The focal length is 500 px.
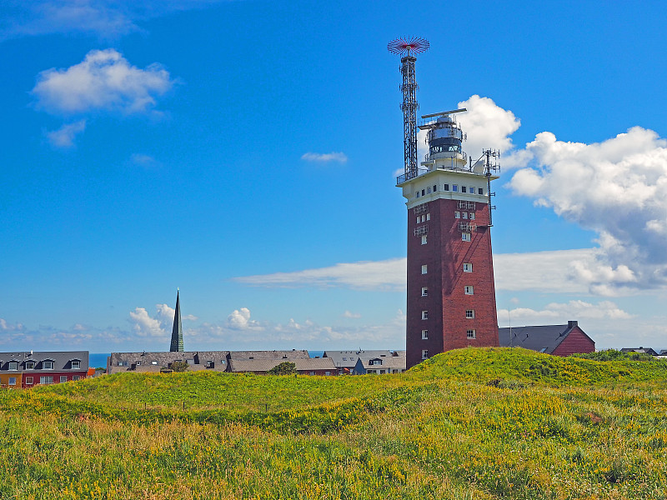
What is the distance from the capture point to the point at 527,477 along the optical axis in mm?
11844

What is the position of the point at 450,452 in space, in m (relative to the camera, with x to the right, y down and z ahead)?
(3.16, 5.47, 13.48)

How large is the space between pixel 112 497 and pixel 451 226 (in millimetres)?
46298

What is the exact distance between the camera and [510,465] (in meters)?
12.6

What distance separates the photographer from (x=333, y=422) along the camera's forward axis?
19594 mm

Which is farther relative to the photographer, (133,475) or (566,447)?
(566,447)

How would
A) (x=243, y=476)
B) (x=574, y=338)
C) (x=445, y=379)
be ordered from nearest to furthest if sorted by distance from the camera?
(x=243, y=476) < (x=445, y=379) < (x=574, y=338)

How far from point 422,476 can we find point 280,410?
12310 mm

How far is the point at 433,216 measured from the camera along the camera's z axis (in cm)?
5278

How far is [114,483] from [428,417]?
10.4m

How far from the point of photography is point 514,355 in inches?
1532

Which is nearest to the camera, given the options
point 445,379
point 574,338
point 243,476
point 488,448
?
point 243,476

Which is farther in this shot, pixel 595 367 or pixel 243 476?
pixel 595 367

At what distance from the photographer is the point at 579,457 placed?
519 inches

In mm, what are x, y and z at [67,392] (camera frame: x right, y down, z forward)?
(-15954, 8514, 29953)

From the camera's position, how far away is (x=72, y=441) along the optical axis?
14578 mm

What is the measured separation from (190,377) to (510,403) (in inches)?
944

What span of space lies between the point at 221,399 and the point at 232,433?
12.9m

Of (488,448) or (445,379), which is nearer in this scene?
(488,448)

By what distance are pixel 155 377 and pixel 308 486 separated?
27538 mm

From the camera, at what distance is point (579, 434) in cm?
1502

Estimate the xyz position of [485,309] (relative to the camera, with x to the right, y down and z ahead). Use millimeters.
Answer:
(15963, 6254, 52469)

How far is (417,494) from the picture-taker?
10.6 m
